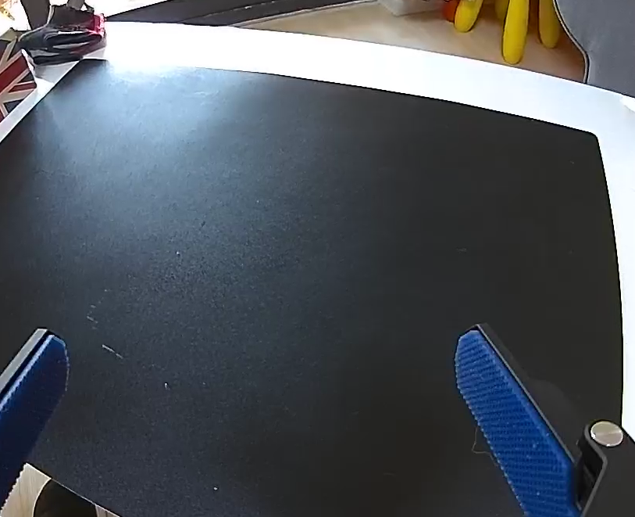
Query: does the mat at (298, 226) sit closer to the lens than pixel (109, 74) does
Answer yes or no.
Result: yes
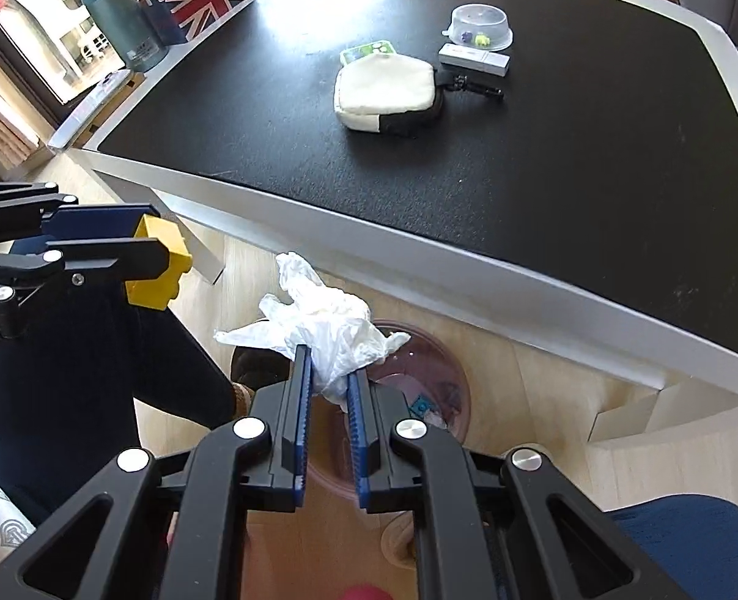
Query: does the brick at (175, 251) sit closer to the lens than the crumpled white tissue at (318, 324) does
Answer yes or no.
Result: no
